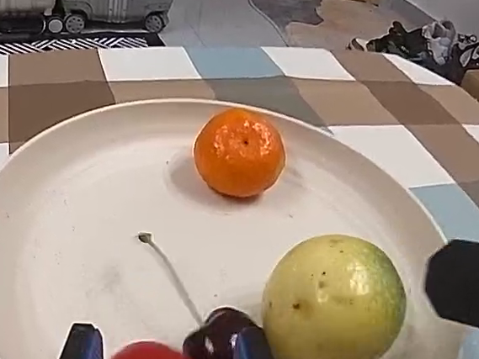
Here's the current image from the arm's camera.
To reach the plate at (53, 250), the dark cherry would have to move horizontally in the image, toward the left.
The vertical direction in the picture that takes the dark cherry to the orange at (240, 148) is up.
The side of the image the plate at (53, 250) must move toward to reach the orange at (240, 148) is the right.
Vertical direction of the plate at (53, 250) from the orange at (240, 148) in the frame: down
